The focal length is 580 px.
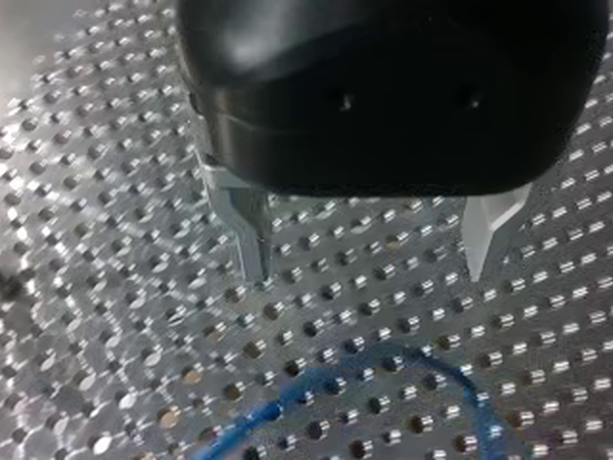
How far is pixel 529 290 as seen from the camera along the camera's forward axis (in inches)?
11.02

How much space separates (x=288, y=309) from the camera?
0.888 ft

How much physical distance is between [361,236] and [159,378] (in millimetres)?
115

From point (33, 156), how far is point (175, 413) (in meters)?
0.15

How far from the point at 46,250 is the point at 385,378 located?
0.17m

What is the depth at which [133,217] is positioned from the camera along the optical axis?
0.29 metres

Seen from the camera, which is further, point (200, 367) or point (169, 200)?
point (169, 200)

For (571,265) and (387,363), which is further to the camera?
(571,265)

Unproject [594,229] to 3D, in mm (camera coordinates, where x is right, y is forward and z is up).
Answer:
(149, 297, 0)

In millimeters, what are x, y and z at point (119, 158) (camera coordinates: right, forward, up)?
(-96, 305, 37)

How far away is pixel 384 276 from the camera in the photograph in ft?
0.92

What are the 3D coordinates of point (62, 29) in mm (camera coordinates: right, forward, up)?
(-140, 345, 115)

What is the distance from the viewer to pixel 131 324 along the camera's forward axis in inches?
10.41

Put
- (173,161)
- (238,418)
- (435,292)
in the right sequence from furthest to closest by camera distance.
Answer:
(173,161)
(435,292)
(238,418)

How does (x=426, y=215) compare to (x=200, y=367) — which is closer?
(x=200, y=367)

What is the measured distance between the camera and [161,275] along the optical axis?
276 mm

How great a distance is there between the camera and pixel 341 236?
289 millimetres

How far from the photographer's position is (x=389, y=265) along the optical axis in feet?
0.93

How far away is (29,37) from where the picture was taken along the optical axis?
34.1 centimetres

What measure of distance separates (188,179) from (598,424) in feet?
0.74

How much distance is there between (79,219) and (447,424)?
0.20 m

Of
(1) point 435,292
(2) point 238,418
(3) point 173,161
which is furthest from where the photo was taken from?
(3) point 173,161

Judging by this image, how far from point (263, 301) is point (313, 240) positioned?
0.131 feet
